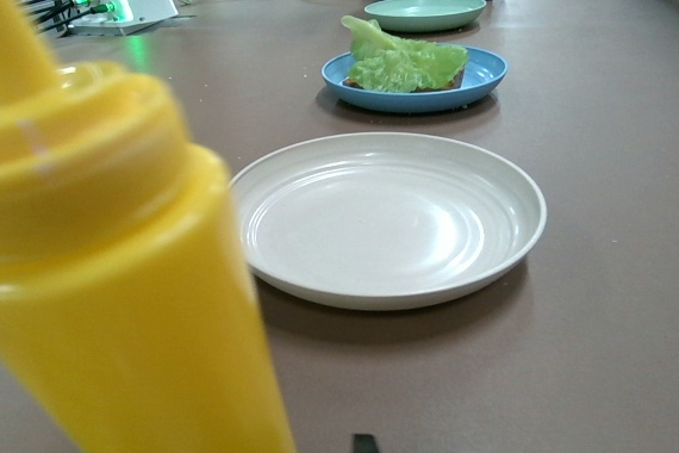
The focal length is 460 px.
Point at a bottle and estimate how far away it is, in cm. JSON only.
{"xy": [132, 310], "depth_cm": 6.8}
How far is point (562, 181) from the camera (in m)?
0.339
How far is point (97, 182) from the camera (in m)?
0.064
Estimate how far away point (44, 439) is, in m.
0.198
